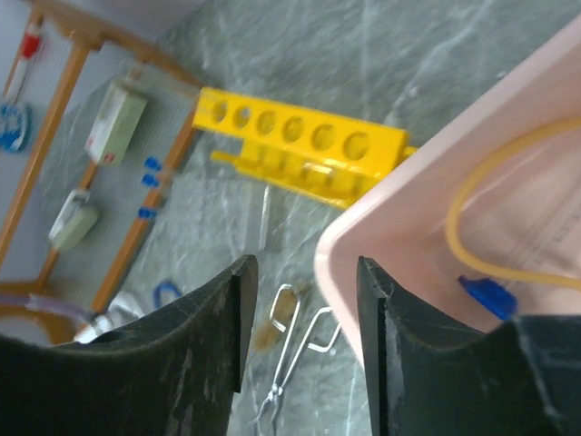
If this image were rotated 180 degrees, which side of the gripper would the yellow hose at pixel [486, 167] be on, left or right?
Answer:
Left
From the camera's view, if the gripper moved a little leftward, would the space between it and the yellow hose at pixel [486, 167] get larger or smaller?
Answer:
Larger
